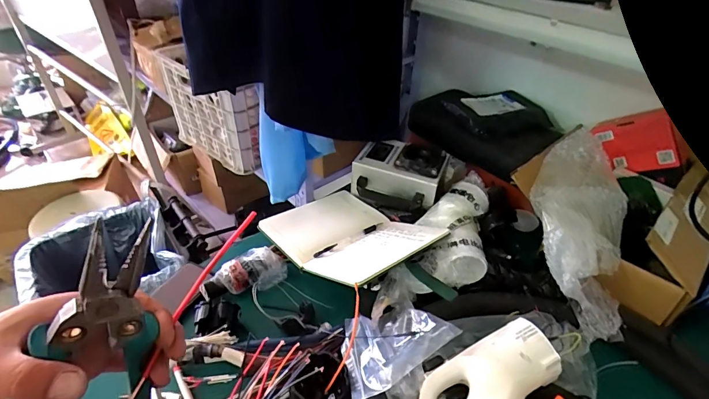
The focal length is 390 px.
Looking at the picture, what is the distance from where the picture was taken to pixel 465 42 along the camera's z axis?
0.925 m

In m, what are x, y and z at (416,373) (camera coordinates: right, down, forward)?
(0.079, 0.224, 0.501)

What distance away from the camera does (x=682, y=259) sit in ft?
1.888

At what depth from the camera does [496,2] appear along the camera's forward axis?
22.44 inches

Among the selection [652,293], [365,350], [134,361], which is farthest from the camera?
[652,293]

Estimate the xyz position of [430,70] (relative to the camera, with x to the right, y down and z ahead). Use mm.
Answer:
(203, -346, 1046)

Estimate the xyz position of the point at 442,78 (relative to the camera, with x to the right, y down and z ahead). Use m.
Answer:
(0.237, -0.327, 1.052)

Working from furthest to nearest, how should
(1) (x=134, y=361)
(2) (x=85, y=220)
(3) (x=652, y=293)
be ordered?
(2) (x=85, y=220)
(3) (x=652, y=293)
(1) (x=134, y=361)

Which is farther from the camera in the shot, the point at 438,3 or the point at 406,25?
the point at 406,25

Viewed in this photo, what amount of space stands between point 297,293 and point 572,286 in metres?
0.415

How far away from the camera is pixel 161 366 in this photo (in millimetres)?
277

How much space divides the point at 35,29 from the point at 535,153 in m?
2.106

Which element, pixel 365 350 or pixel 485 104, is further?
pixel 485 104

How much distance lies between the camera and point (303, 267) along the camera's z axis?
0.640 metres

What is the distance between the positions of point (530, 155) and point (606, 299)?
285 millimetres

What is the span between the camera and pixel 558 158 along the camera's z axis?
0.699 meters

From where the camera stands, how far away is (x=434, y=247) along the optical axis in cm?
64.2

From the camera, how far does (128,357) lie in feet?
0.878

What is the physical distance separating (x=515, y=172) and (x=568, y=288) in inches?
9.27

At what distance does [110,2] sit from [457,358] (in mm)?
1924

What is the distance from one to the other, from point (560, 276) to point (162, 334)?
499 mm

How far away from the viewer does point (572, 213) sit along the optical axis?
22.59 inches
